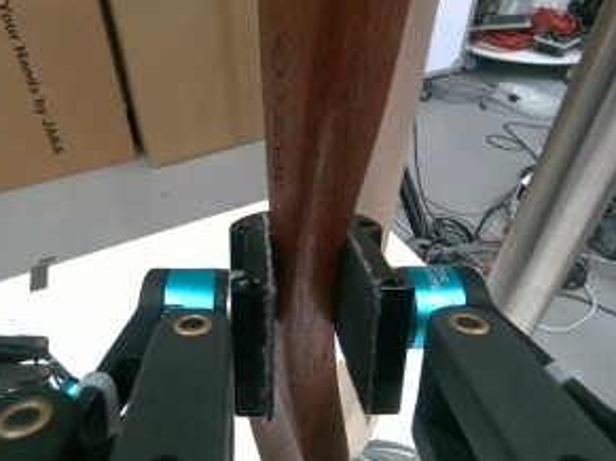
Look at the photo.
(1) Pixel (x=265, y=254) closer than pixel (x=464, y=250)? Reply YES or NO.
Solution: YES
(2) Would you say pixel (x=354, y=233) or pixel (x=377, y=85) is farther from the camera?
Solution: pixel (x=354, y=233)
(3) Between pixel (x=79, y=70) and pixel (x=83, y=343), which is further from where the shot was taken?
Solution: pixel (x=79, y=70)
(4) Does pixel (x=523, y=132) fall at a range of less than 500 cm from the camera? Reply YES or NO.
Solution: YES
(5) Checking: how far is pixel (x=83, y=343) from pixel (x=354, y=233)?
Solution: approximately 44.1 cm
